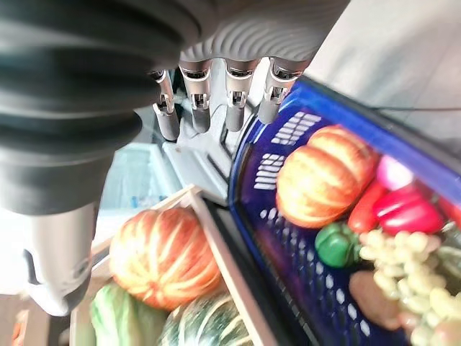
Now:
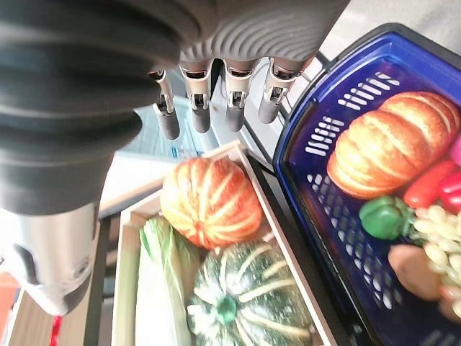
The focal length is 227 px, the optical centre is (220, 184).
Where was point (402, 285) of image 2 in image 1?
[366, 316]
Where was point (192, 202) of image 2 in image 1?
[141, 263]
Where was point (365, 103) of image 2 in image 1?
[296, 139]
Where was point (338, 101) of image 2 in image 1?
[272, 140]
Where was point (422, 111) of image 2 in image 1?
[340, 143]
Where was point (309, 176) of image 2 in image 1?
[263, 211]
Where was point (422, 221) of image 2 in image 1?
[366, 248]
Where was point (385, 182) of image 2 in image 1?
[326, 212]
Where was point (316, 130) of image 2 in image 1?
[259, 167]
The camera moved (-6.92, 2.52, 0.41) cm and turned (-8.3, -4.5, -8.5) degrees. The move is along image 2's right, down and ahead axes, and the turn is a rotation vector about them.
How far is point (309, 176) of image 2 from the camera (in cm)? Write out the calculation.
Same point in image 1: (263, 211)
Lens distortion: small
Without the rotation = (263, 211) rotated by (8.3, 4.5, 8.5) degrees = (279, 186)
Disparity in x = 279 − 309 = -30 px
Pixels from centre = 279 − 220 = 59 px
Depth = (focal length × move right − pixels from centre × move ahead) ÷ disparity = (227 × (-6.92) − 59 × 0.41) ÷ (-30) = (-1570.84 − 24.19) ÷ (-30) = -1595.03 ÷ (-30) = 53.2 cm
